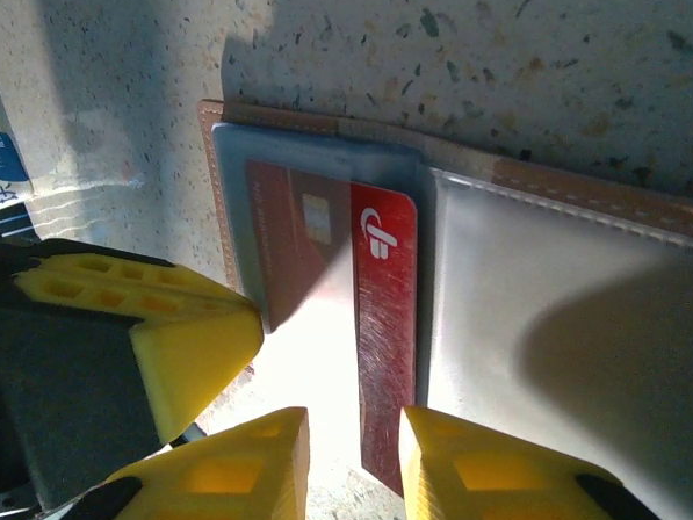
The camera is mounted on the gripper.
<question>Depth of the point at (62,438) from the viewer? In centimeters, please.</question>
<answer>Roughly 11.1 cm.</answer>
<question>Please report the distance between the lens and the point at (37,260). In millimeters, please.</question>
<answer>Its depth is about 128 mm.</answer>
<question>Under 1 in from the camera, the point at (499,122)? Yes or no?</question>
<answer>No.</answer>
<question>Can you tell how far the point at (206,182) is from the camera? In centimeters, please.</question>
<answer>The point at (206,182) sits about 16.6 cm away.</answer>
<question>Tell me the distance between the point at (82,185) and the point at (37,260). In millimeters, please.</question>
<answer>193 mm or so.</answer>
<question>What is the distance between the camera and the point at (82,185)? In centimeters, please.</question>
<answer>That's 29.4 cm.</answer>
